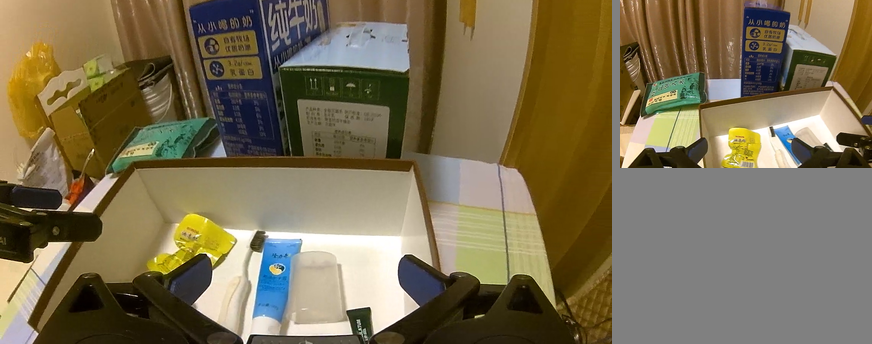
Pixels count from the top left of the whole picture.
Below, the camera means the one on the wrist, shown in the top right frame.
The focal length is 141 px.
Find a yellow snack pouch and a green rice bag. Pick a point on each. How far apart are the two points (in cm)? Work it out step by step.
Yellow snack pouch: at (741, 149), depth ≈ 30.6 cm
Green rice bag: at (675, 94), depth ≈ 37.2 cm
Gap in the image plane ≈ 23.8 cm
Depth gap = 37.2 - 30.6 = 6.6 cm
Total distance = sqrt(gap in the image plane^2 + depth gap^2) = sqrt(23.8^2 + 6.6^2) = 24.7 cm
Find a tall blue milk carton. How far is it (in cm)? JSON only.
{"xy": [763, 50], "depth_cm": 28.2}
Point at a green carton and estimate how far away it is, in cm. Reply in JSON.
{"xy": [808, 71], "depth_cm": 31.4}
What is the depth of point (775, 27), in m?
0.245
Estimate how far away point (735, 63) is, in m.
1.323
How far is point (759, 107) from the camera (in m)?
0.307
